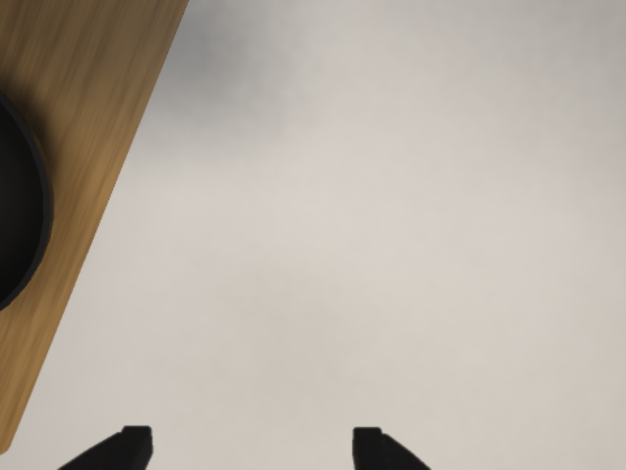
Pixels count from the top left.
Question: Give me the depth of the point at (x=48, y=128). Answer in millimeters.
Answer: 247 millimeters.

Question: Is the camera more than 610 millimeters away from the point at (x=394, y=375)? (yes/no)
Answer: No.

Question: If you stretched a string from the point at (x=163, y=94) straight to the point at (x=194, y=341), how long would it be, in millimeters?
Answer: 137 millimeters.

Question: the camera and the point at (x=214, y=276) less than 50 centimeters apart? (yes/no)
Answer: Yes.

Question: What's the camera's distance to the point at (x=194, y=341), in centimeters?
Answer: 27 centimeters.

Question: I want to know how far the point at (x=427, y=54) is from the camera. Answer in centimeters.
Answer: 25 centimeters.

